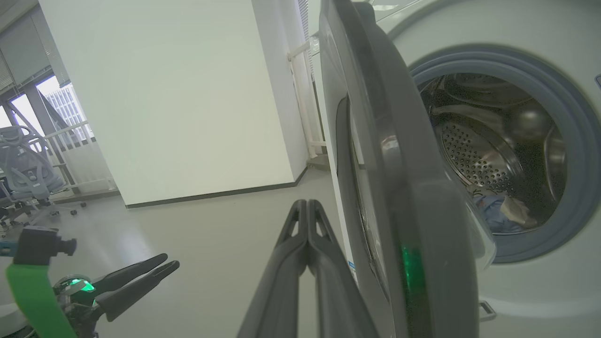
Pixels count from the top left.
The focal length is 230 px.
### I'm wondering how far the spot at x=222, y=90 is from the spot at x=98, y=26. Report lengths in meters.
They're about 1.332 meters apart.

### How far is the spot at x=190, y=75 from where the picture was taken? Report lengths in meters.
Roughly 2.055 meters from the viewpoint.

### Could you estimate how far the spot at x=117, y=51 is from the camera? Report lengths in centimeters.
Approximately 211.9 centimeters.

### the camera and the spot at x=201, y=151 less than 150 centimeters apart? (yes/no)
No.

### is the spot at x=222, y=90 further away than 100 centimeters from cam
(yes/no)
Yes.

